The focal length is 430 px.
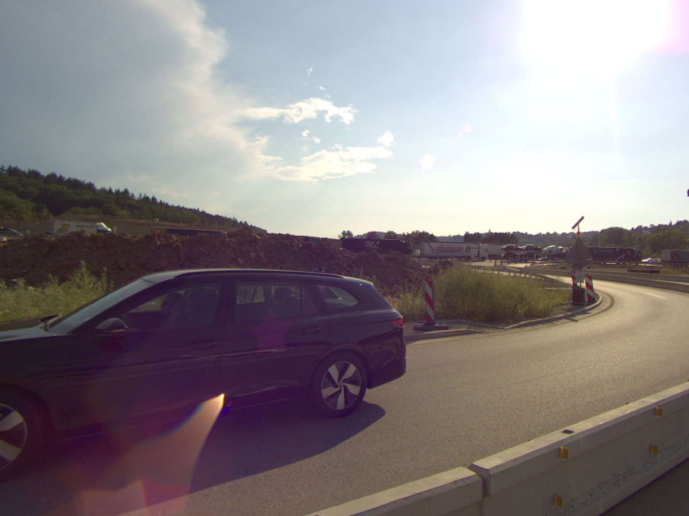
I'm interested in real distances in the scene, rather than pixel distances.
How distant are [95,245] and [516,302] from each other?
15.4m

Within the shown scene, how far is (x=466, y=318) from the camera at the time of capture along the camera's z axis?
12419 mm

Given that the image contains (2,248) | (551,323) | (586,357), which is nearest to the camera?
(586,357)

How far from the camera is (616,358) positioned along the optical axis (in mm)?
7359

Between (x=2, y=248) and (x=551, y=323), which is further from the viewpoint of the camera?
(x=2, y=248)

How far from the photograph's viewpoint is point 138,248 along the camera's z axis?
55.5ft

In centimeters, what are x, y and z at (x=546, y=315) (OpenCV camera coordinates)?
(607, 167, 1312)

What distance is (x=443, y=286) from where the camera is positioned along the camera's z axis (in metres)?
13.4

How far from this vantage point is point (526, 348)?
8147 millimetres

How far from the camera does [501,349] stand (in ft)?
26.0

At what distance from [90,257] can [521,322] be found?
14962 mm

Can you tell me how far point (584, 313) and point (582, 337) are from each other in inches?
214

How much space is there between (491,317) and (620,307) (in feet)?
23.0

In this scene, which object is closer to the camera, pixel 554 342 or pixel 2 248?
pixel 554 342

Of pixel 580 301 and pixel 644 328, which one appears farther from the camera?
pixel 580 301

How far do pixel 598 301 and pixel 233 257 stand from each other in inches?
614

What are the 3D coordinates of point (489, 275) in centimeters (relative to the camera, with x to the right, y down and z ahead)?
(431, 50, 1294)

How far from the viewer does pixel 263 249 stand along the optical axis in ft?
63.2

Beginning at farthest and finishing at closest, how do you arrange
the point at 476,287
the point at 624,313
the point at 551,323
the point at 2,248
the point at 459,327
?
the point at 2,248, the point at 624,313, the point at 476,287, the point at 551,323, the point at 459,327

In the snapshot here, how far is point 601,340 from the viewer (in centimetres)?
911

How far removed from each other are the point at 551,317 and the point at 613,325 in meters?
1.92

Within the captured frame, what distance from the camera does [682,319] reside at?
1281cm

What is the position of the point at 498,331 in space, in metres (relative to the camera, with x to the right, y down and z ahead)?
(3.68, 1.68, 10.35)
